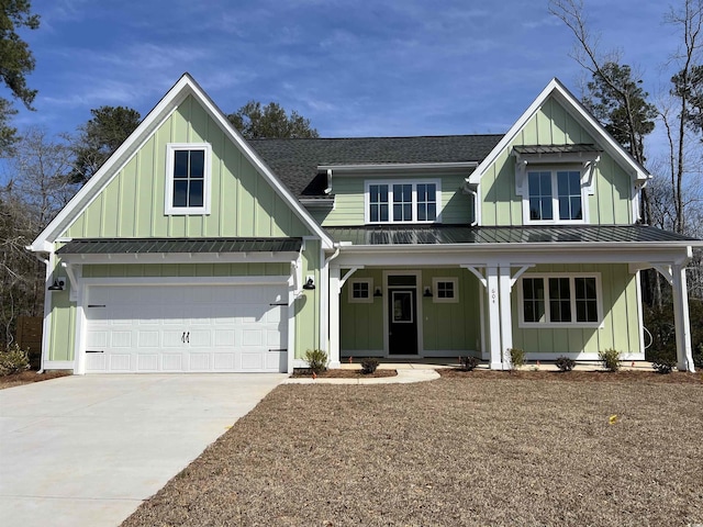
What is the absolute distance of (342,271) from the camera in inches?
549

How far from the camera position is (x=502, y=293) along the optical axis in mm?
12352

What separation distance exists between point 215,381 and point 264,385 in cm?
129

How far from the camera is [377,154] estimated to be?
54.3ft

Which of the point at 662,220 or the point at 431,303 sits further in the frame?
the point at 662,220

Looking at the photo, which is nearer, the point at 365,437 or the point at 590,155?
the point at 365,437

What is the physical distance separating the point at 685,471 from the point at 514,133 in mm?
11050

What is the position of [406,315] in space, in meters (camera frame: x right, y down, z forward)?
(1.69, 1.59, 15.14)

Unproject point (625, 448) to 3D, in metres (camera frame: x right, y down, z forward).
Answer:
(3.08, 2.08, 5.60)

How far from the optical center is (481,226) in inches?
553

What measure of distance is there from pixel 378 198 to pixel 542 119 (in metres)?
5.23

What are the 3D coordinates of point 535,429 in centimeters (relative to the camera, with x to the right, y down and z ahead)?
(237, 214, 641)

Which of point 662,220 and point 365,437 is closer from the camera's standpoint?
point 365,437

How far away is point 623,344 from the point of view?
13.8 meters

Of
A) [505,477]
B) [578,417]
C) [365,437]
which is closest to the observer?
[505,477]

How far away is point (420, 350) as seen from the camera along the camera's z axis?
14.9 meters

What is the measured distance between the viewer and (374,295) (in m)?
15.1

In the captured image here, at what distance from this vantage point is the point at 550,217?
14.2 meters

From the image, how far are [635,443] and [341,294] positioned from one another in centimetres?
1009

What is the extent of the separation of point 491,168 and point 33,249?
11.9 m

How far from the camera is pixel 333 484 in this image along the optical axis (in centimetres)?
445

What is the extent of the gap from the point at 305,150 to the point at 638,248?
432 inches

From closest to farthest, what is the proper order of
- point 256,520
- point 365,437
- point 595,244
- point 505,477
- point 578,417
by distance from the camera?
point 256,520 → point 505,477 → point 365,437 → point 578,417 → point 595,244
